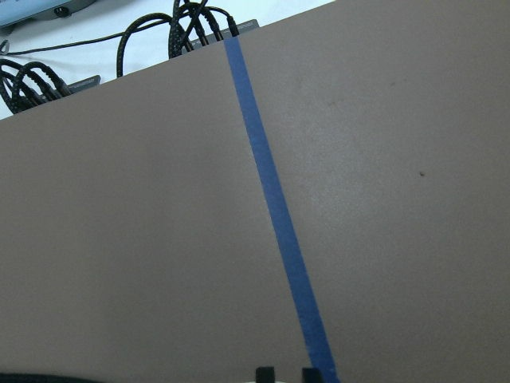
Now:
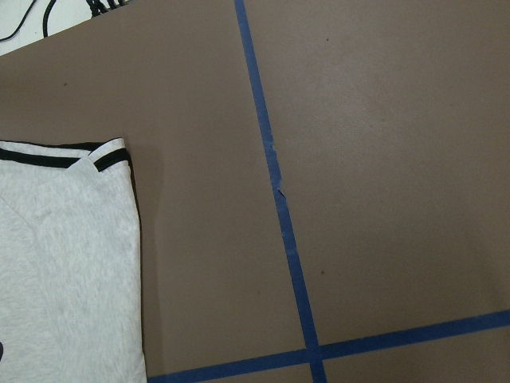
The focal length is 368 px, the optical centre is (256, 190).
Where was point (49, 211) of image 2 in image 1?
out of view
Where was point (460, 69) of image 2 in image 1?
out of view
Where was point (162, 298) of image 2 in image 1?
out of view
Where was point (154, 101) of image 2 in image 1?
[94, 280]
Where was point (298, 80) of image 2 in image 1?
[375, 251]
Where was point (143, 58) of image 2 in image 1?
[79, 193]
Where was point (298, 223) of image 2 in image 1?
out of view
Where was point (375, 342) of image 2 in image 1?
out of view
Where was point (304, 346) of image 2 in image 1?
out of view
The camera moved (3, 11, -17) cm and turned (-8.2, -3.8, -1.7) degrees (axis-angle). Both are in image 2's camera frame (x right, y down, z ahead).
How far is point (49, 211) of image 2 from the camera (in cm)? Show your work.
Same point in image 1: out of view, so can't triangulate
Depth ≈ 37.7 cm
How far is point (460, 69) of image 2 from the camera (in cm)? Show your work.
Same point in image 1: out of view, so can't triangulate
Depth ≈ 31.2 cm
